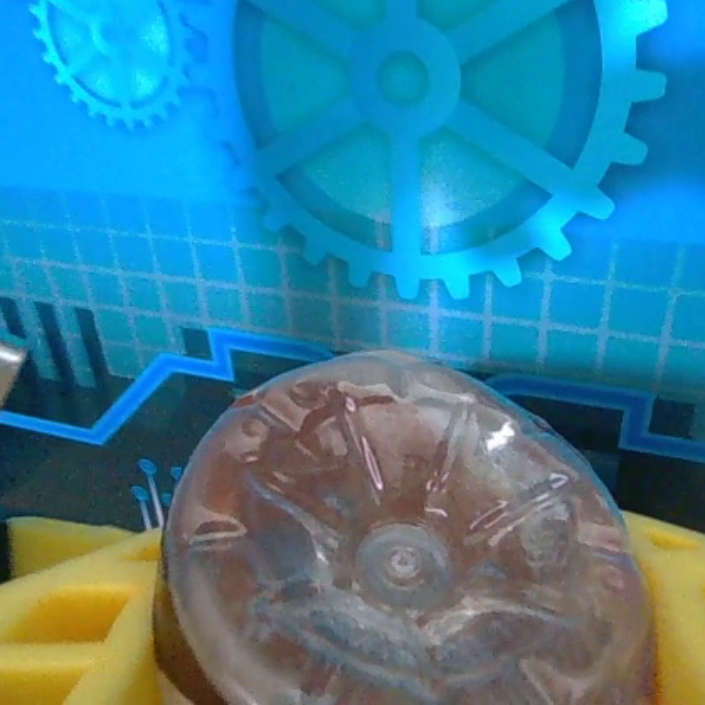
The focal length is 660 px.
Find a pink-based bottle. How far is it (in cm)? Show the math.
Position in the image: (387, 537)
Opposite edges: (167, 528), (623, 528)
Size in pixels = 623 - 167 = 456 px
Physical size ~ 5.1 cm
Distance from the camera = focal length * physical size / size in pixels = 660 * 5.1 / 456 = 7.4 cm
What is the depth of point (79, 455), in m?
0.661
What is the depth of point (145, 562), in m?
0.076
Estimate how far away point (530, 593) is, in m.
0.067
